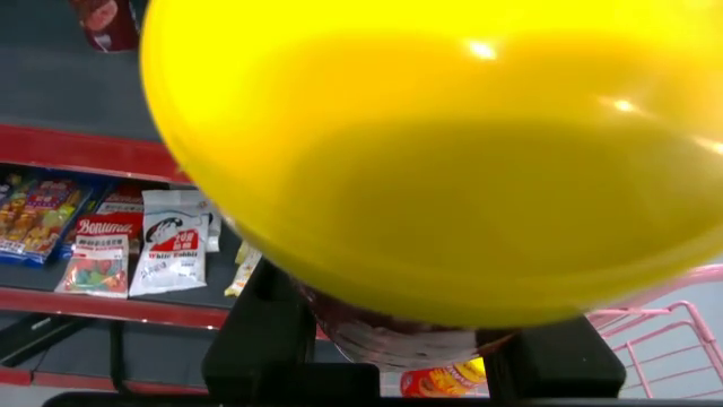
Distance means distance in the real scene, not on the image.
* **the point at (52,78) to the point at (41,211) dist:** 0.458 m
* **3D dist the point at (212,296) to the point at (69,347):** 0.588 m
* **estimated depth of the point at (52,78):** 0.431 m
* **depth of the point at (69,347):** 0.976 m
* **sensor-to-point at (212,296) distance:** 0.712 m
